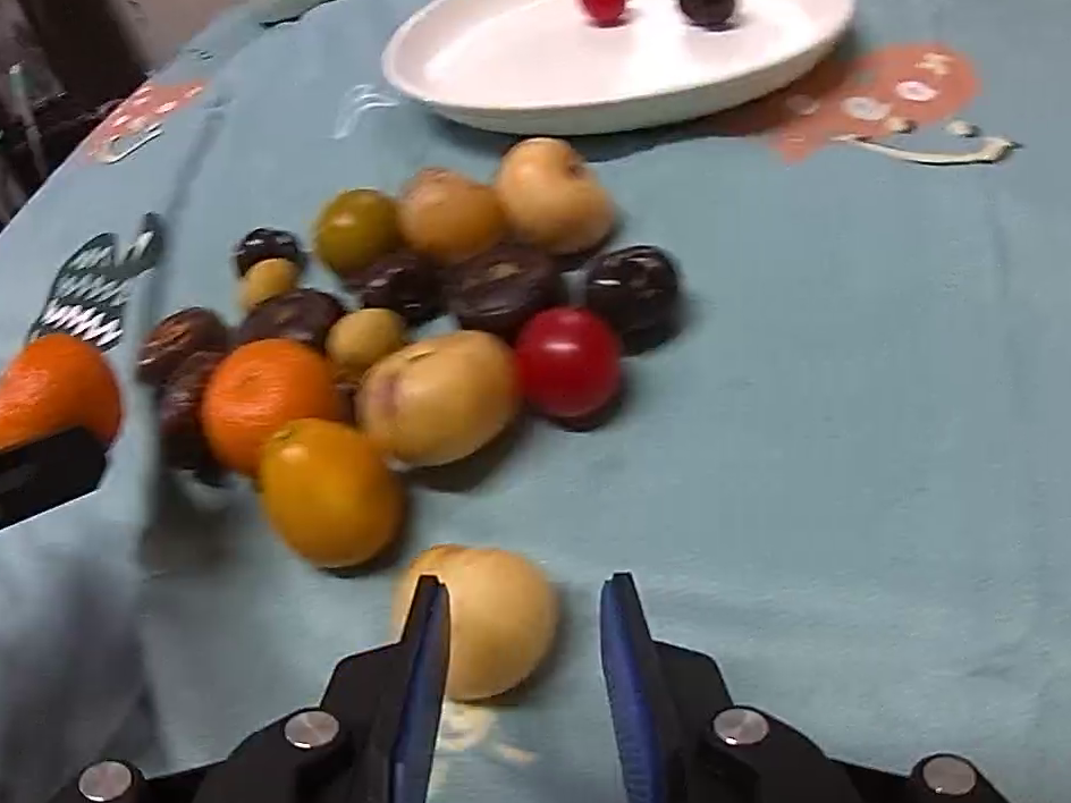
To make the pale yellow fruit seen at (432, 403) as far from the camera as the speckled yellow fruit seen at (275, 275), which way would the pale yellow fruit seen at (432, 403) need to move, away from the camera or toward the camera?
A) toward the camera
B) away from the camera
B) away from the camera
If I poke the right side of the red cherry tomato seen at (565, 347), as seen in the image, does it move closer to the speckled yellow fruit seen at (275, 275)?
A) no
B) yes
B) yes
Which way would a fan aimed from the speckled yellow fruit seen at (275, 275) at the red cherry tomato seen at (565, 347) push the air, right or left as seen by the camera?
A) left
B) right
B) right
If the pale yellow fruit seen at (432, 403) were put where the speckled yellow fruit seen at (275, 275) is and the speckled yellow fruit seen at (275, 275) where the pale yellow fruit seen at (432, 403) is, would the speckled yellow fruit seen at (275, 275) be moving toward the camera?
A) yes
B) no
A) yes
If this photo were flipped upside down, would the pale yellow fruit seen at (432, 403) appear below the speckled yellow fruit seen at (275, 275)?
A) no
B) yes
A) no
